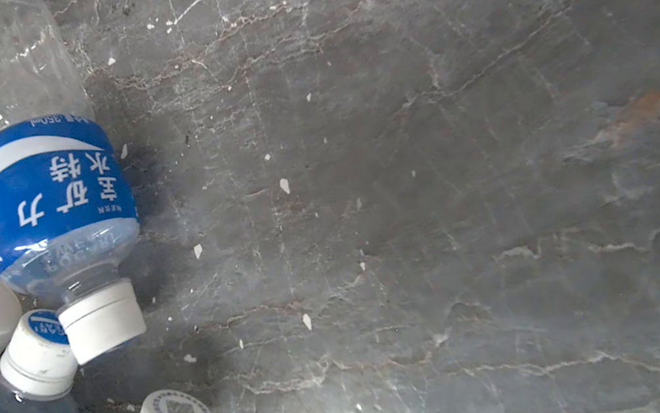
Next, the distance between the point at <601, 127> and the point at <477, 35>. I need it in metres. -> 0.055
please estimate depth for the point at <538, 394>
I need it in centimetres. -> 18.4
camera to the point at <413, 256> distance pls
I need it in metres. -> 0.191
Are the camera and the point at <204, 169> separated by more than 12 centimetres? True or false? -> True
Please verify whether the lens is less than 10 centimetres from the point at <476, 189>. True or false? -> False
